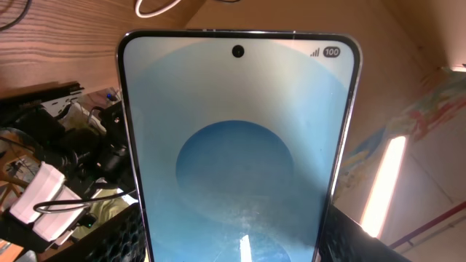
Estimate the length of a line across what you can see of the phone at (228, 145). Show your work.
Real span ≈ 7.0 cm
Opposite edges: (130, 145), (342, 145)
Apparent span = 342 - 130 = 212 px
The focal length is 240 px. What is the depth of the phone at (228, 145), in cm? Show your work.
Depth = focal length · real span / apparent span = 240 · 7.0 / 212 = 7.9 cm
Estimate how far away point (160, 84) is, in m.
0.072
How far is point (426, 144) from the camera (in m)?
2.030
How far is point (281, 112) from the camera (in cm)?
7.4
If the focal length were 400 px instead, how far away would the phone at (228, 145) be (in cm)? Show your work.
Depth = focal length · real span / apparent span = 400 · 7.0 / 212 = 13.2 cm
